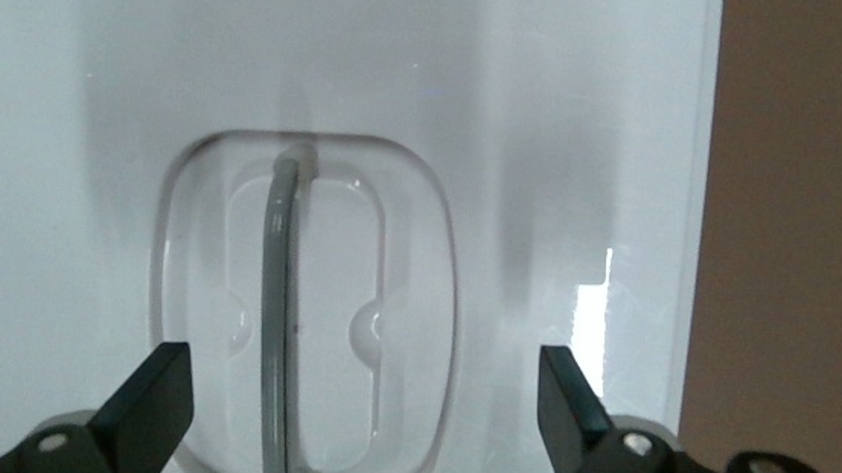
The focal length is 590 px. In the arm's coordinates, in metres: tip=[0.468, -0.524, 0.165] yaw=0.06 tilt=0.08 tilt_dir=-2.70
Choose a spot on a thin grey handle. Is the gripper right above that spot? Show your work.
Thin grey handle: pixel (279, 315)
Going straight down, the gripper lands at: (374, 345)
Offset right in the image ≈ -0.027 m
Offset up in the image ≈ 0.013 m
Image right, in the arm's axes = (cos(yaw), sin(yaw)) = (cos(0.06), sin(0.06)) = (0.998, 0.060)
Image up, in the arm's axes = (-sin(yaw), cos(yaw)) = (-0.060, 0.998)
Move = offset right × image right + offset up × image up = -0.027 × (0.998, 0.060) + 0.013 × (-0.060, 0.998) = (-0.028, 0.011) m
New position = tip + move = (0.468, -0.524) + (-0.028, 0.011) = (0.440, -0.513) m
Length of the move = √((-0.028)² + 0.011²) = 0.030 m
Lined up (within 0.02 m)? 0.030 ≥ 0.02, so no
